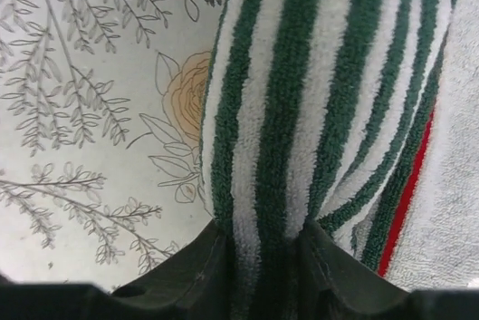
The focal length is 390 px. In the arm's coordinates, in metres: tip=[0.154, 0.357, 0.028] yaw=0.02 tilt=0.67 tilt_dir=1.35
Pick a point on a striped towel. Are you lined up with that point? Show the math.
Striped towel: pixel (322, 88)
Spot straight below the gripper: (263, 218)
Gap right in the image ≈ 0.009 m
Gap up in the image ≈ 0.050 m
Image right, in the arm's axes = (cos(yaw), sin(yaw)) = (cos(0.02), sin(0.02)) = (1.000, 0.020)
Image up, in the arm's axes = (-sin(yaw), cos(yaw)) = (-0.020, 1.000)
Move = gap right × image right + gap up × image up = 0.009 × (1.000, 0.020) + 0.050 × (-0.020, 1.000) = (0.008, 0.050) m
Target = tip + move = (0.154, 0.357) + (0.008, 0.050) = (0.162, 0.407) m
Length of the move = √(0.008² + 0.050²) = 0.051 m
Lined up (within 0.02 m)? 0.051 ≥ 0.02, so no
